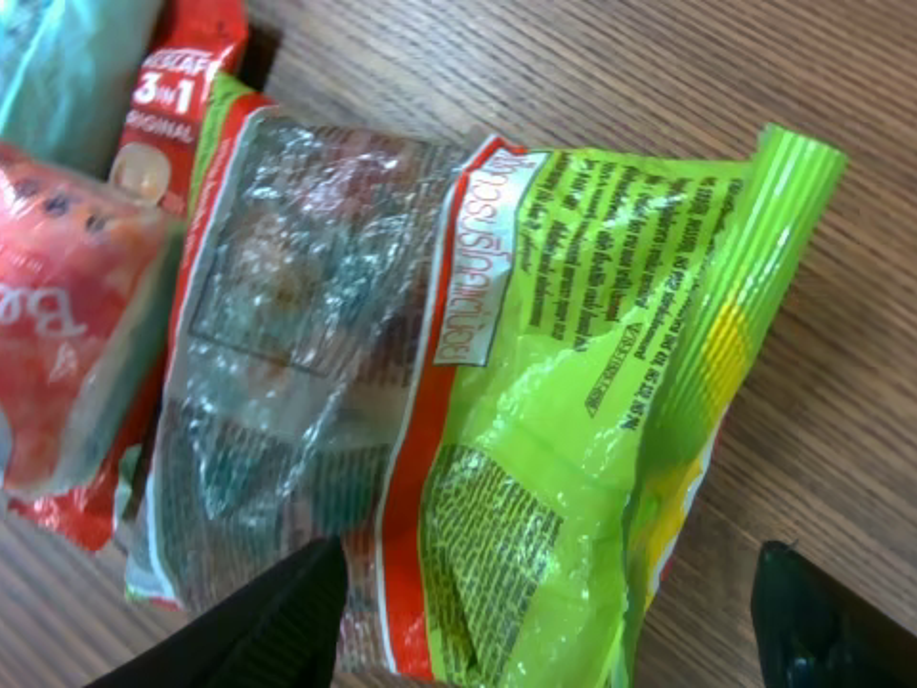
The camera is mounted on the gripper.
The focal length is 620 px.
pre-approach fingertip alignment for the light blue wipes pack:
Left by 13.2 centimetres and up by 7.2 centimetres.
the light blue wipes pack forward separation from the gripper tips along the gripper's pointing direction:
10.3 centimetres.
